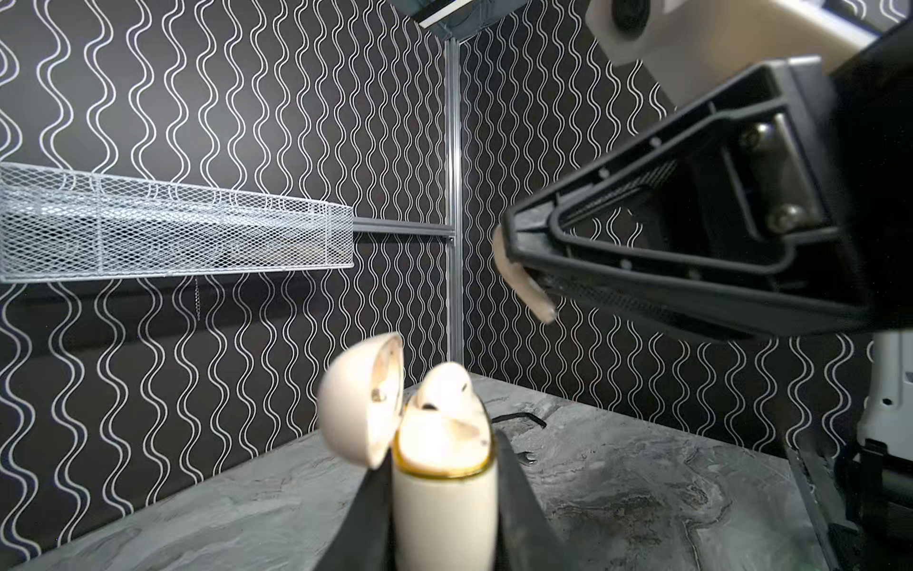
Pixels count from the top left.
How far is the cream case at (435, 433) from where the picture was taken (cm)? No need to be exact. About 7 centimeters
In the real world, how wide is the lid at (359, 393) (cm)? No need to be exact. About 2 centimeters
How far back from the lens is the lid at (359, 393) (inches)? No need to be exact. About 3 inches
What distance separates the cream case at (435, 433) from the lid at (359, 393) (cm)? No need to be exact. About 2 centimeters
